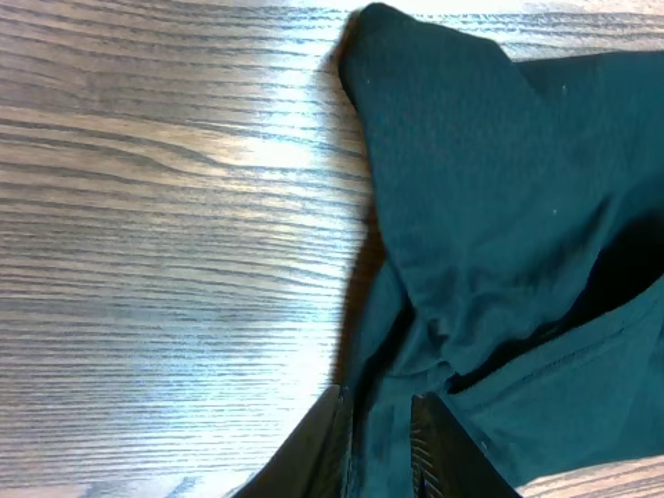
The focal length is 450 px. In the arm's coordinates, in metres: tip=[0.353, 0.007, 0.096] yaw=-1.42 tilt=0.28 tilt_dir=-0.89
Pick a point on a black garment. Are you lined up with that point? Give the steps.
Black garment: at (596, 302)
Where the gripper would land: (322, 254)
Error right in the picture ≈ 0.131 m
Error up in the picture ≈ -0.030 m
Picture right, in the arm's axes = (cos(yaw), sin(yaw)) = (cos(-1.42), sin(-1.42)) = (0.150, -0.989)
Picture up, in the arm's axes = (-sin(yaw), cos(yaw)) = (0.989, 0.150)
Move = error right × picture right + error up × picture up = 0.131 × (0.150, -0.989) + (-0.030) × (0.989, 0.150) = (-0.010, -0.134) m
Target = tip + move = (0.353, 0.007) + (-0.010, -0.134) = (0.343, -0.127) m
Length of the move = √((-0.010)² + (-0.134)²) = 0.134 m
Lined up (within 0.02 m)? 0.134 ≥ 0.02, so no
